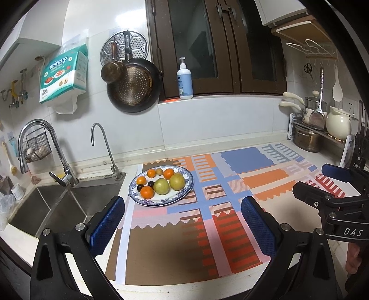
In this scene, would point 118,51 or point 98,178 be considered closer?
point 118,51

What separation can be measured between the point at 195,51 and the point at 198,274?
0.776 metres

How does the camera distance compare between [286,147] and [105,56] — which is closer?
[105,56]

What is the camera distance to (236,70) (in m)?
0.563

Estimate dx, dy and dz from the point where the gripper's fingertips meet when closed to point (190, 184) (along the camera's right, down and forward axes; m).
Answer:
(0.026, 0.050, 0.299)

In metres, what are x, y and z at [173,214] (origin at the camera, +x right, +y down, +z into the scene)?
(-0.024, 0.150, 0.346)

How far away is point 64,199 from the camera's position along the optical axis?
466mm

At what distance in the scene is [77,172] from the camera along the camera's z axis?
2.000 feet

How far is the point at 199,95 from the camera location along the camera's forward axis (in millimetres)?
607

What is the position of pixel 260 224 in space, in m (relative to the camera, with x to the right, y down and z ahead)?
(0.050, 0.043, 0.073)

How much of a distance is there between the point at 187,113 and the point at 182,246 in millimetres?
490

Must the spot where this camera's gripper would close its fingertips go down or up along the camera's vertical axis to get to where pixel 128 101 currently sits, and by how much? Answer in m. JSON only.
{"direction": "up", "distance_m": 0.245}

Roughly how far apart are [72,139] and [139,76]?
454 mm

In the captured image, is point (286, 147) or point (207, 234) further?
point (286, 147)

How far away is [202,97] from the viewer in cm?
57.6

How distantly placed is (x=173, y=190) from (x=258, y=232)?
0.370 meters

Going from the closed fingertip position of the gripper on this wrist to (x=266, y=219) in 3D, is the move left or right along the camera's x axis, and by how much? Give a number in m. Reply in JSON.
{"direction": "right", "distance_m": 0.053}

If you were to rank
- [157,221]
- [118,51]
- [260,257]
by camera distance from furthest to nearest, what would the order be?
[118,51] → [157,221] → [260,257]

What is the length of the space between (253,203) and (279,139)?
76.7 centimetres

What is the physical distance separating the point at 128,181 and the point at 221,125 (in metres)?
0.460

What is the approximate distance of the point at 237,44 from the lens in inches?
19.56

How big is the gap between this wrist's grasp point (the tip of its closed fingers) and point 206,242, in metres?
0.203

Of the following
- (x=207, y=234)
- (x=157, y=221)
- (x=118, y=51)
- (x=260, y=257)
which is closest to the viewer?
(x=260, y=257)

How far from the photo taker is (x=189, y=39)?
0.491m

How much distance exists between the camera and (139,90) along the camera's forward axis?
469 millimetres

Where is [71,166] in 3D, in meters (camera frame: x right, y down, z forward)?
(-0.602, 0.051, 0.595)

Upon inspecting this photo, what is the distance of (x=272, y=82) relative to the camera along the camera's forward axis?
59.7 centimetres
